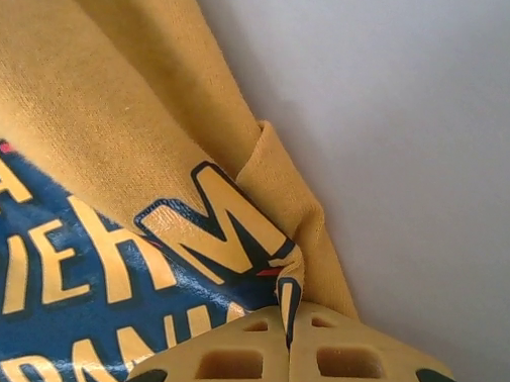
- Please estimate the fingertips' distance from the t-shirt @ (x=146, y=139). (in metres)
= 0.053
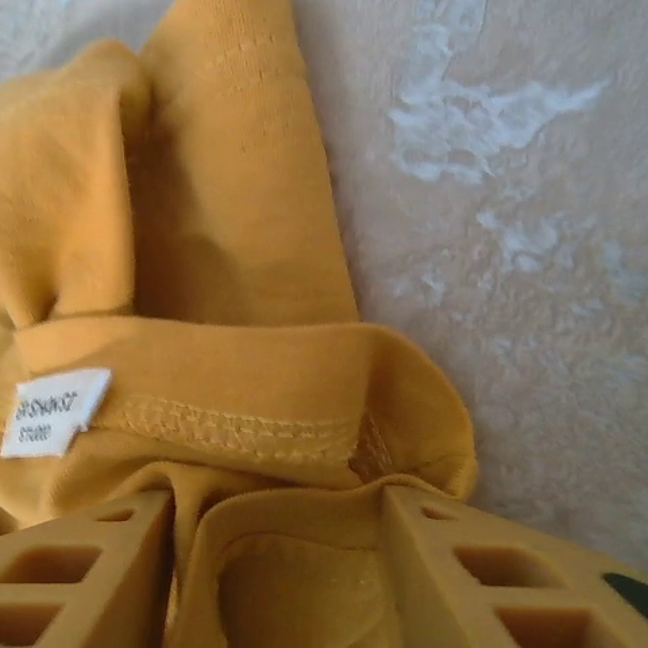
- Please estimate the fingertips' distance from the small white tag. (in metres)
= 0.047
